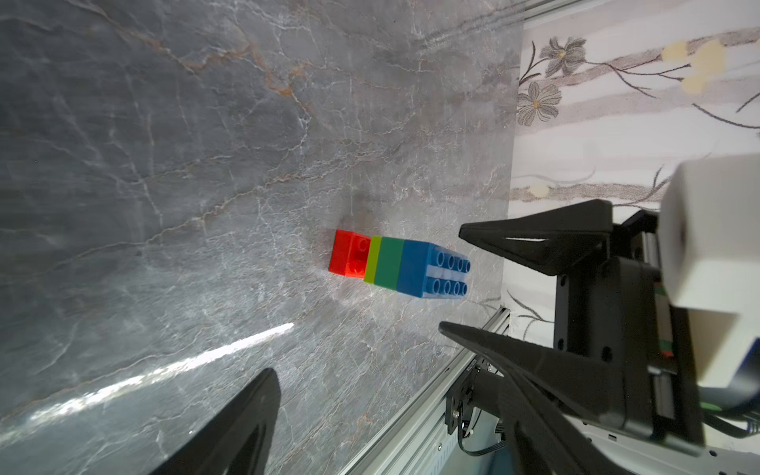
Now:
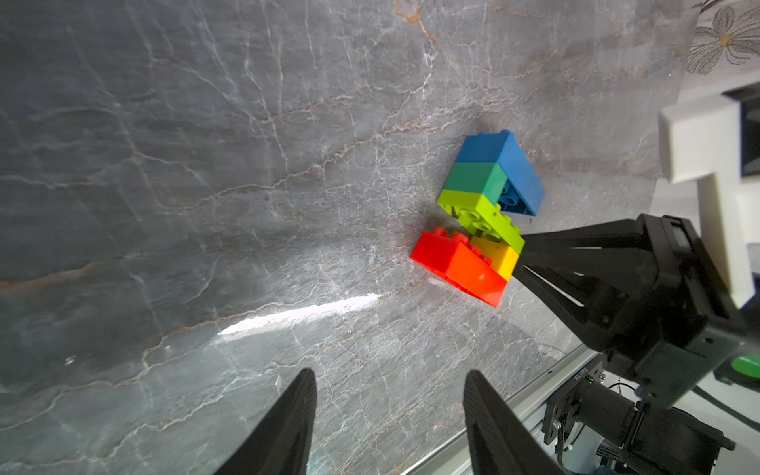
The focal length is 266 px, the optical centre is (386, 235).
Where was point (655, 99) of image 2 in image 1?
[497, 143]
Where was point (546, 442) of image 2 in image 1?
[449, 432]
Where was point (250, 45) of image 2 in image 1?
[116, 116]
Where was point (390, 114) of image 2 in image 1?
[269, 168]
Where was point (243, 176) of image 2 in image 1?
[110, 235]
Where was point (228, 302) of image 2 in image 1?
[93, 364]
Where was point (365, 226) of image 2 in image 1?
[252, 267]
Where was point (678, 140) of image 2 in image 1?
moved
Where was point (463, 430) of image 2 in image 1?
[374, 440]
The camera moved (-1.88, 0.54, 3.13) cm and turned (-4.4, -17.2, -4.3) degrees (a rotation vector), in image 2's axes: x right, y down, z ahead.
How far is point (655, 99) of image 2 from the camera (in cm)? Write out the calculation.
Match in image 1: (497, 143)
Lens distortion: small
Without the rotation = (497, 143) rotated by (4.4, 17.2, 4.3) degrees = (624, 111)
Parallax in x = 624 - 655 = -31 px
Pixels from centre = 624 - 386 = 238 px
Depth = (focal length × move right - pixels from centre × move ahead) / parallax = (266 × (-1.88) - 238 × 3.13) / (-31) = (-500.08 - 744.94) / (-31) = -1245.02 / (-31) = 40.2 cm
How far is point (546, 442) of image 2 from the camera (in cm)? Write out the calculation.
Match in image 1: (449, 432)
Lens distortion: small, but non-square pixels can throw off triangulation
Estimated depth ≈ 37.6 cm
